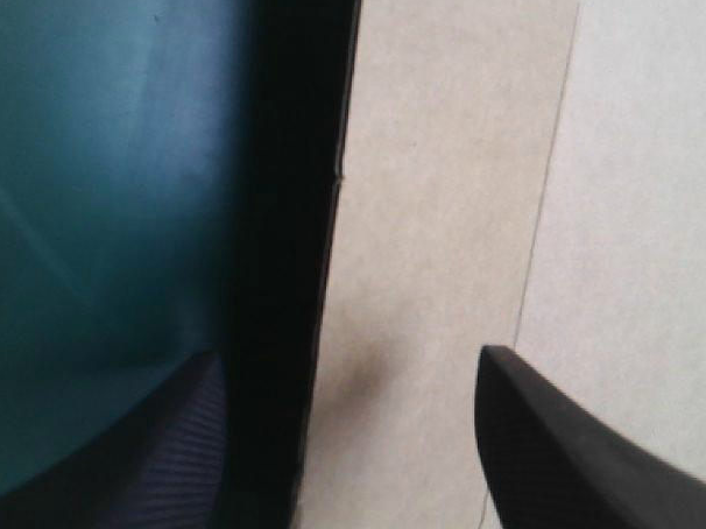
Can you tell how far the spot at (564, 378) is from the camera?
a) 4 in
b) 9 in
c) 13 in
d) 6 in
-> b)
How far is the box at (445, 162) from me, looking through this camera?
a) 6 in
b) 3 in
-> a)
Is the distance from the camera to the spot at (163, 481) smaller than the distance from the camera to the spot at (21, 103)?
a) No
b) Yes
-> b)
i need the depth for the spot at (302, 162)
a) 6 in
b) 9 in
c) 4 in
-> a)
